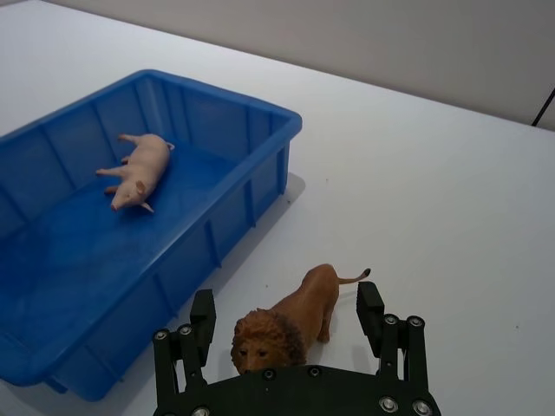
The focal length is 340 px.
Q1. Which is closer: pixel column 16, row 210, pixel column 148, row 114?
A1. Pretty sure it's pixel column 16, row 210.

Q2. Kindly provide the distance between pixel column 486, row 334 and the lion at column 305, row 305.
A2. About 13.1 cm apart.

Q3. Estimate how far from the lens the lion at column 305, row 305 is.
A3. I'd say 18.2 cm.

